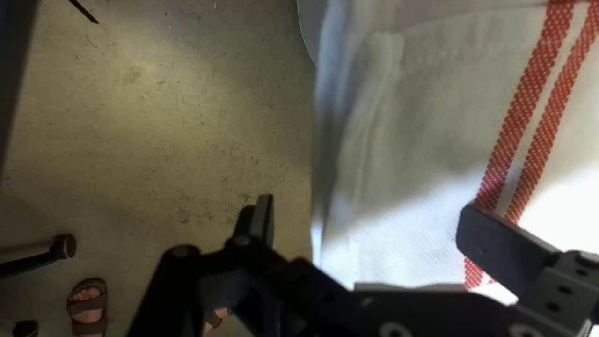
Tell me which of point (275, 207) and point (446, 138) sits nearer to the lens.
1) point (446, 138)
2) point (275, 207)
1
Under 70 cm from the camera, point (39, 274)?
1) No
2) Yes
1
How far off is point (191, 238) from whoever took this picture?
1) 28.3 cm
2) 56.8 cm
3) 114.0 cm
3
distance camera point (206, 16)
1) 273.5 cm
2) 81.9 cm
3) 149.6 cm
2
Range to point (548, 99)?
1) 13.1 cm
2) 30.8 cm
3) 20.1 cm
1
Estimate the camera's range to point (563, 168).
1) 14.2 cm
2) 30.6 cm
1
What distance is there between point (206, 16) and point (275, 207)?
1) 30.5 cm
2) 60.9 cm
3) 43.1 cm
2
